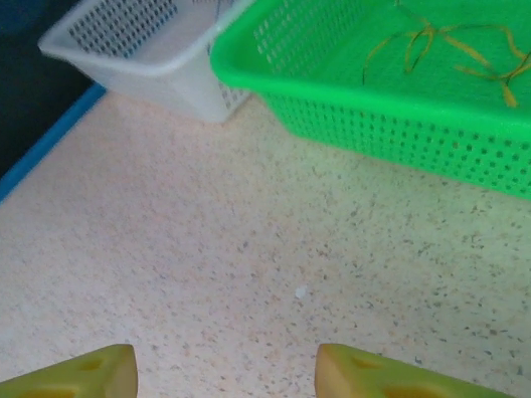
Q: Find the gripper displacement, left-right and up-down in the camera view, that aligns it with the green plastic basket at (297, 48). Use meters. Reply in plain English.
A: You point straight at the green plastic basket after moving 0.069 metres right and 0.053 metres up.
Q: How far away along the pointing direction is the green plastic basket from the gripper fingertips? Use meters. Reply in plain English.
A: Projected onto the approach axis, the distance from the fingertips to the green plastic basket comes to 0.329 metres.
